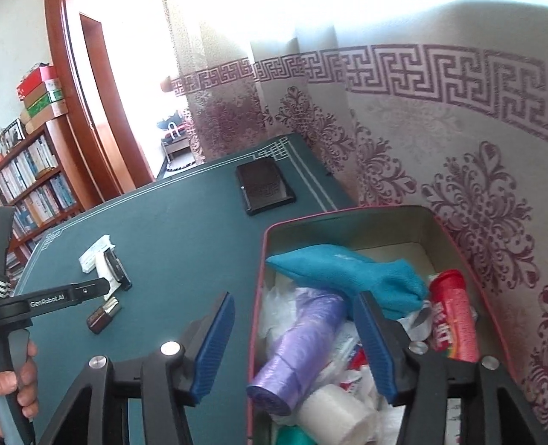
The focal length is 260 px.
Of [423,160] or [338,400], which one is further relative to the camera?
[423,160]

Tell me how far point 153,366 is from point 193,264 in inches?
11.39

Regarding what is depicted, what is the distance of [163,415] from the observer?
0.155 feet

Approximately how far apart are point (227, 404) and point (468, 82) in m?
0.329

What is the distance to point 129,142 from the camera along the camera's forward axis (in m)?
2.213

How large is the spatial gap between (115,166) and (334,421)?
176.2 centimetres

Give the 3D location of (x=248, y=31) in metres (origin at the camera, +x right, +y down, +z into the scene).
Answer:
(-0.063, -0.410, 0.454)

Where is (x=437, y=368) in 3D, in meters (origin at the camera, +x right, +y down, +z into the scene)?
(0.048, 0.043, 0.058)

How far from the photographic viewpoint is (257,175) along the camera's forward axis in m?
0.474

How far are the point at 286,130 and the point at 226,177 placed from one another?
0.629 ft

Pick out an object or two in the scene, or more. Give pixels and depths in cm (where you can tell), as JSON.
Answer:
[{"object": "purple roll", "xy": [298, 347], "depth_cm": 15.4}, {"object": "red can", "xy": [454, 317], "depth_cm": 13.7}, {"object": "red tin", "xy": [341, 217], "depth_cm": 27.2}, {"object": "bookshelf", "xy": [20, 181]}, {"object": "patterned curtain", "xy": [490, 193], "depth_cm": 15.5}, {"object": "teal cloth", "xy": [341, 270], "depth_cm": 19.1}]

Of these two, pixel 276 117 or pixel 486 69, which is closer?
pixel 486 69

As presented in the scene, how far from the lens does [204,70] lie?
0.511 metres

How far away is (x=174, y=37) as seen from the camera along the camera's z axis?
18.55 inches

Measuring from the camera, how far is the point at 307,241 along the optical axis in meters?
0.281

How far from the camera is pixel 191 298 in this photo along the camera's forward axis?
30.0 centimetres

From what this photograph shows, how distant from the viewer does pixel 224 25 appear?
0.471 meters

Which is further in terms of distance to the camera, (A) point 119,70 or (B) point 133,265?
(A) point 119,70
